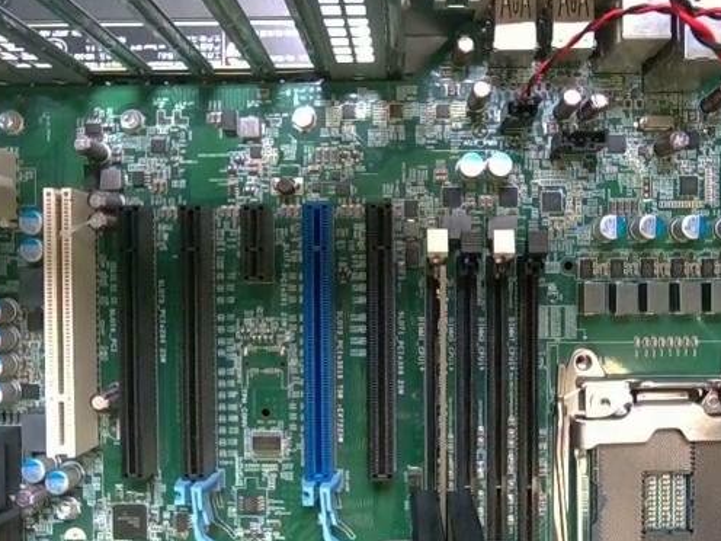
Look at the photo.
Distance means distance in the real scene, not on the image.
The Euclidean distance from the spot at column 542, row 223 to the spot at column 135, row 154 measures 0.141 m.
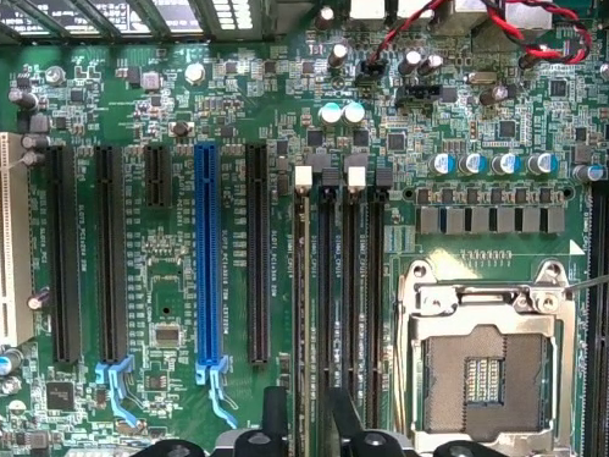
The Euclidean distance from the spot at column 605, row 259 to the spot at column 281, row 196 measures 0.139 m.
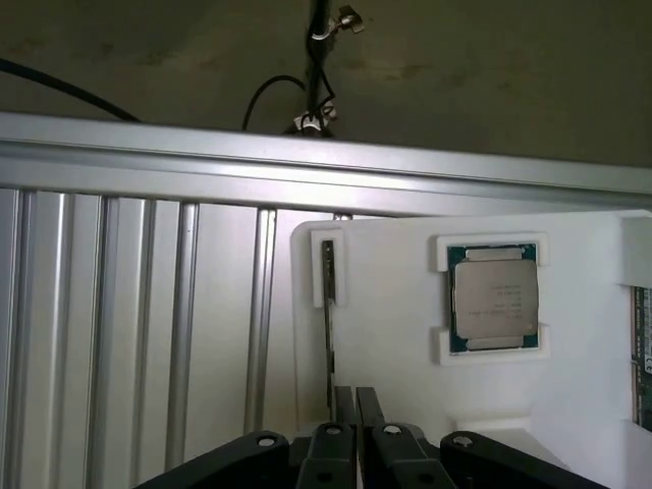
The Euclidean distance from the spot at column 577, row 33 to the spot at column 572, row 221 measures 1.232 m.
